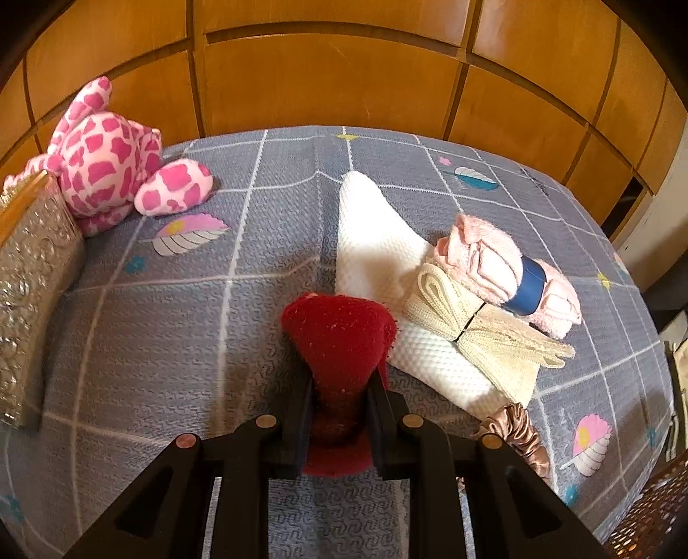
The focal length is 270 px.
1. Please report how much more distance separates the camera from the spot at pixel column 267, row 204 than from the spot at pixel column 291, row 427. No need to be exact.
134 millimetres
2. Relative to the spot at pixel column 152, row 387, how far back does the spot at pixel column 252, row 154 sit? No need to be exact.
143 millimetres
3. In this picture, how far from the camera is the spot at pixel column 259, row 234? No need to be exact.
188 millimetres
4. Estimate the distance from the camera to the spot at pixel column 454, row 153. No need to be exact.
314 millimetres
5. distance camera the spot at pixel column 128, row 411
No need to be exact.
104 millimetres
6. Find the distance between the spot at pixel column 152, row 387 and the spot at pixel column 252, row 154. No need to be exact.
258 millimetres
